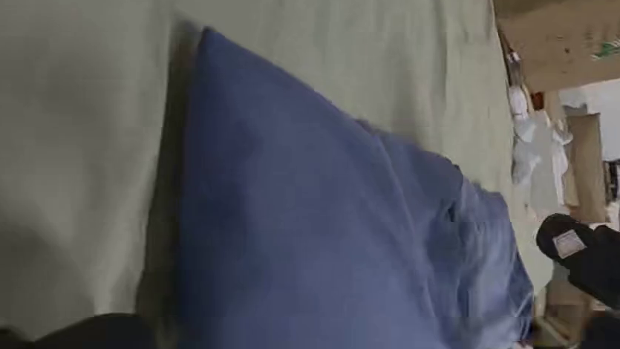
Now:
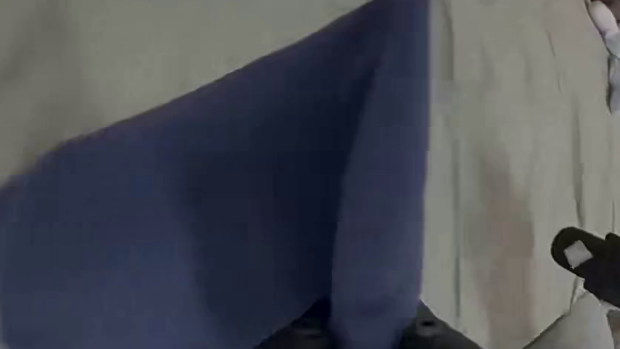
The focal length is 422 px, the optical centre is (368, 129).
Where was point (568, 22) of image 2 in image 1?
[497, 95]
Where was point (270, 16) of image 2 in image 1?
out of view
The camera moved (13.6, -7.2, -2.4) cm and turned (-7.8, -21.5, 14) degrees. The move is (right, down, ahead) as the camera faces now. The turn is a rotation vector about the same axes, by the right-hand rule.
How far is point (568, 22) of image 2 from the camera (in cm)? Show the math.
In image 1: (497, 95)
Lens distortion: too large to triangulate
Estimated depth ≈ 64.2 cm
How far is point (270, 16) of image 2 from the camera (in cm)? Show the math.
In image 1: out of view, so can't triangulate
Estimated depth ≈ 29.2 cm
